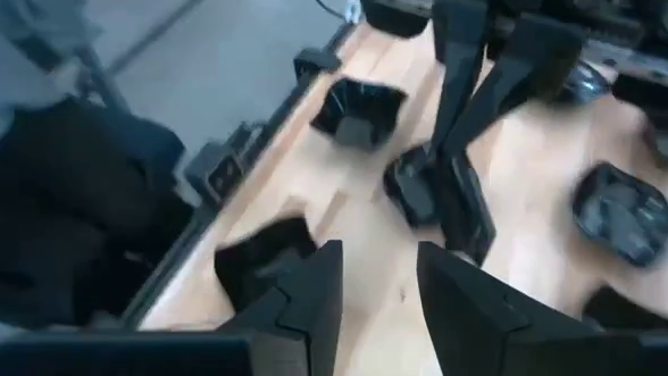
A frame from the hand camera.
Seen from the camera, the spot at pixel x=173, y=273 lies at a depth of 14 inches.
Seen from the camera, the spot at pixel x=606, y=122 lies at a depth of 16 inches.
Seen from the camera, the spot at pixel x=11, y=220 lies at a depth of 26 inches.
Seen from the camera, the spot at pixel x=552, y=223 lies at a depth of 13 inches.
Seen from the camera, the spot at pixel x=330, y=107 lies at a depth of 16 inches.
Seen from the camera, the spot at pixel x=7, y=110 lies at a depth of 27 inches.
